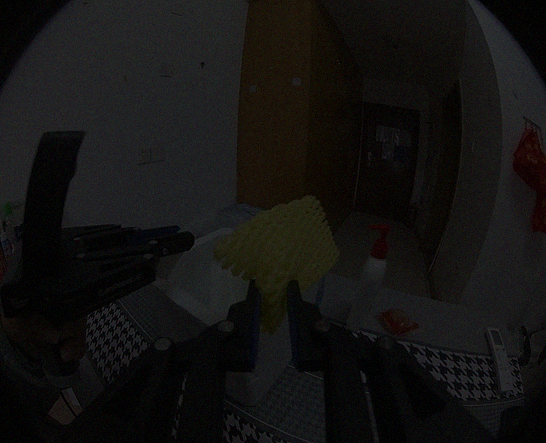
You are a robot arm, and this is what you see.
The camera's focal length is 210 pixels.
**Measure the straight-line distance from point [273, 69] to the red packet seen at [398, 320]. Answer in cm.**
roughly 160.1 cm

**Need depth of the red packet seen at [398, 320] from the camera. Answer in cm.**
roughly 32.0 cm

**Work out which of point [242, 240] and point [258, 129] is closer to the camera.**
point [242, 240]

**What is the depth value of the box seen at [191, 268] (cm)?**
roughly 28.1 cm

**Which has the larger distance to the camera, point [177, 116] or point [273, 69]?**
point [273, 69]

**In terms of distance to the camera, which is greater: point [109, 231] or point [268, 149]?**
point [268, 149]

